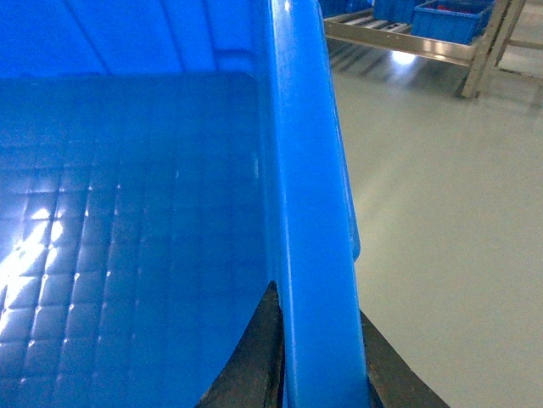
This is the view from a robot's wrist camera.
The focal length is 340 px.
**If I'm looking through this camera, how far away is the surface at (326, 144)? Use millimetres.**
83 millimetres.

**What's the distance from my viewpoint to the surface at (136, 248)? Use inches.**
9.3 inches.

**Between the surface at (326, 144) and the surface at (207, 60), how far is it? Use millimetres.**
231 millimetres.

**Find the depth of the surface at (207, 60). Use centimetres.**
27.6 centimetres.

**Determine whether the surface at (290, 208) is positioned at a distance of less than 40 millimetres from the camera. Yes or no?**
No.

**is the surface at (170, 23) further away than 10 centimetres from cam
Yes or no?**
Yes.

